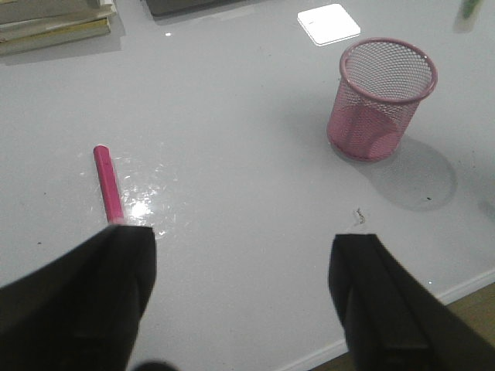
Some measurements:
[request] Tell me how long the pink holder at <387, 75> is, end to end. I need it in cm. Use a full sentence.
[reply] The longest visible dimension of the pink holder at <387, 75> is 12.5 centimetres.
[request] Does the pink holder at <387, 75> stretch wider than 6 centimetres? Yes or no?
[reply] Yes.
